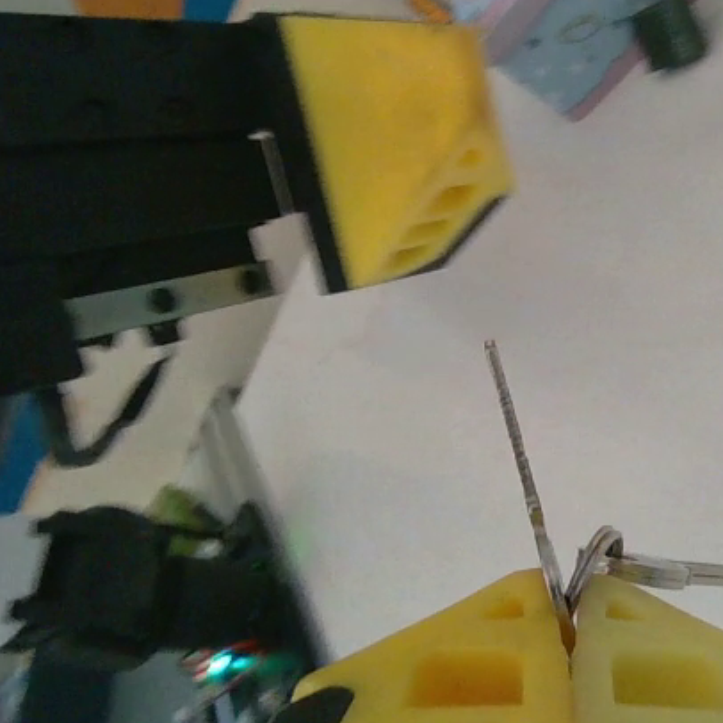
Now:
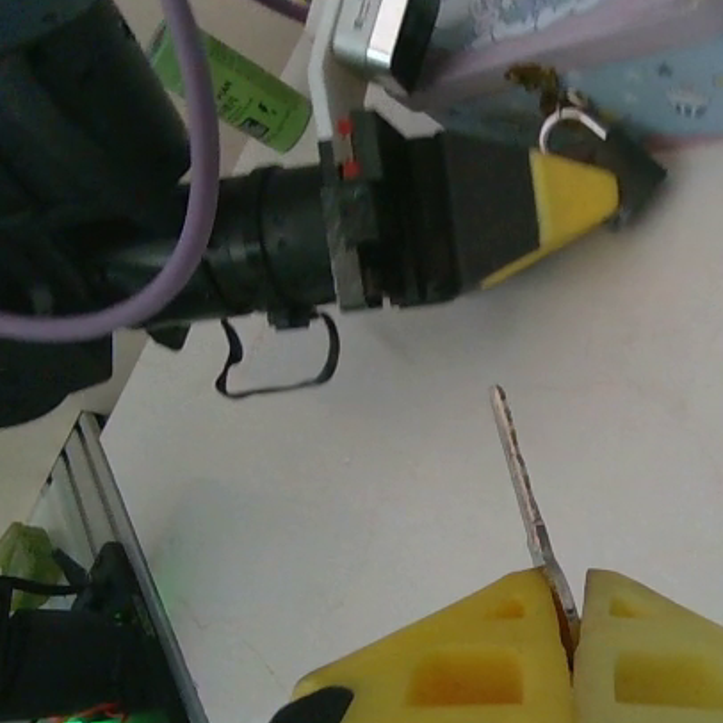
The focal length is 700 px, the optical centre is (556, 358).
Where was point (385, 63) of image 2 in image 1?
moved
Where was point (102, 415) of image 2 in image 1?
[236, 389]
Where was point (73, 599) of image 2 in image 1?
[220, 546]
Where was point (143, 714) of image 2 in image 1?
[278, 654]
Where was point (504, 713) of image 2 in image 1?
on the gripper
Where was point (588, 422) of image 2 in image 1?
[693, 376]
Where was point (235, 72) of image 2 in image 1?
hidden
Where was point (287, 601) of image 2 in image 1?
[404, 552]
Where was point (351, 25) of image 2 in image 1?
moved
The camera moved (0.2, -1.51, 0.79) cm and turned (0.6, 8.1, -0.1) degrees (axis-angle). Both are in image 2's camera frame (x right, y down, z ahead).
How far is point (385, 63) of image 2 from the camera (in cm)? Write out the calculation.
Match in image 1: it moved, so can't triangulate
Depth: about 24.8 cm
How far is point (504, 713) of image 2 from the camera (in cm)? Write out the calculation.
Match in image 1: it moves with the camera, so can't triangulate
Depth: about 6.1 cm
